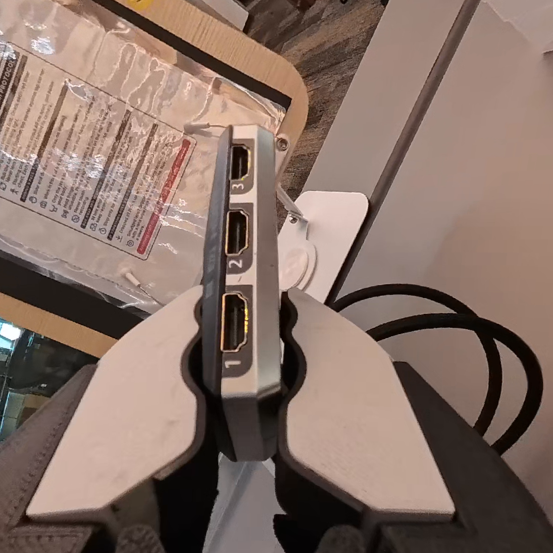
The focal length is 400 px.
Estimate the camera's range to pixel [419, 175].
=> Pixel [419, 175] has a depth from the camera of 43.3 cm.
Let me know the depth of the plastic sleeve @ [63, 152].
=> The plastic sleeve @ [63, 152] lies at roughly 37.2 cm from the camera.
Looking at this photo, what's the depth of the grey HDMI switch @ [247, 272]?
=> The grey HDMI switch @ [247, 272] has a depth from the camera of 9.6 cm.
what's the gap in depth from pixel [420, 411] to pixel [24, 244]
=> From the viewpoint, pixel [24, 244] is farther than pixel [420, 411] by approximately 29.1 cm.
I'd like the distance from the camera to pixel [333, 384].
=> Measured from the camera, pixel [333, 384] is 8.6 cm away.
